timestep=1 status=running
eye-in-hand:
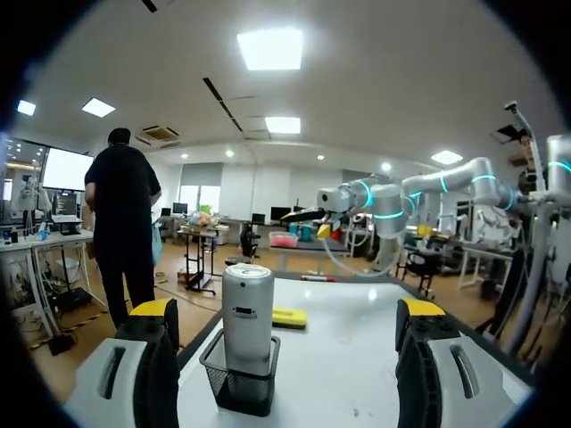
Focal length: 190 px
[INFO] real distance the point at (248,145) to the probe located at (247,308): 4.31 meters
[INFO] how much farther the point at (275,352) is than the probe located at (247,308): 0.03 meters
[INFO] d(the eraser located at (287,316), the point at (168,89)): 2.89 meters
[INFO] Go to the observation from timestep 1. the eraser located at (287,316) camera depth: 0.39 meters
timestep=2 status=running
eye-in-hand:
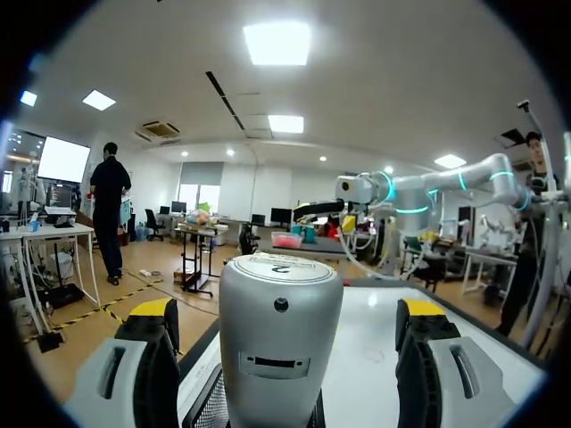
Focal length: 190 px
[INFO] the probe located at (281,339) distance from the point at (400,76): 2.44 meters
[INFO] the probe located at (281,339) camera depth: 0.05 meters
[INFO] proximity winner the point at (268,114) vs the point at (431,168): The point at (268,114)
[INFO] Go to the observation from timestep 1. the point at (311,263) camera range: 3.72 meters
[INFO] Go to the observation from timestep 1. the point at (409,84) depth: 1.45 meters
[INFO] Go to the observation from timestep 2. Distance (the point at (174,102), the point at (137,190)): 2.81 meters
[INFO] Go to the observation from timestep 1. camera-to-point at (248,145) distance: 3.97 meters
